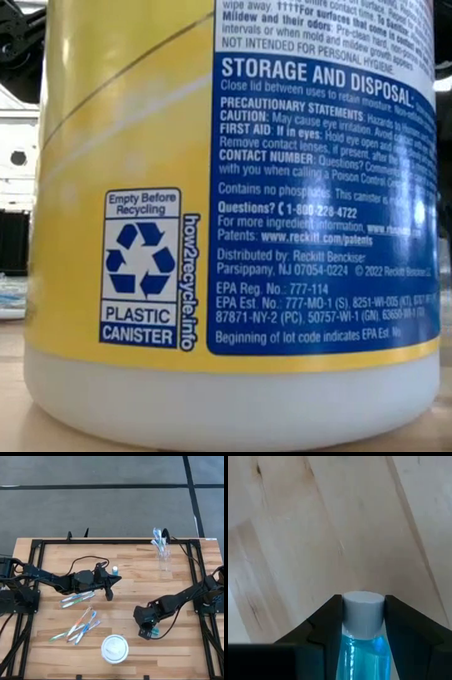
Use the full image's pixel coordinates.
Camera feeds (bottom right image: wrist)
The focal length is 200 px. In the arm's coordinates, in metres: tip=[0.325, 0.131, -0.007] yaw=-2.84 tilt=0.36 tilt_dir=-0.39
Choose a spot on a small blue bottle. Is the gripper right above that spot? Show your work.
Small blue bottle: pixel (362, 636)
Going straight down, the gripper lands at: (364, 602)
Gap right in the image ≈ 0.002 m
Gap up in the image ≈ -0.012 m
Image right, in the arm's axes = (cos(yaw), sin(yaw)) = (cos(-2.84), sin(-2.84)) = (-0.955, -0.297)
Image up, in the arm's axes = (-sin(yaw), cos(yaw)) = (0.297, -0.955)
Move = gap right · image right + gap up · image up = 0.002 · (-0.955, -0.297) + (-0.012) · (0.297, -0.955) = (-0.005, 0.011) m
Goal = tip + move = (0.325, 0.131) + (-0.005, 0.011) = (0.320, 0.142) m
Distance to move = √((-0.005)² + 0.011²) = 0.012 m
Lined up (within 0.02 m)? 0.012 < 0.02, so yes
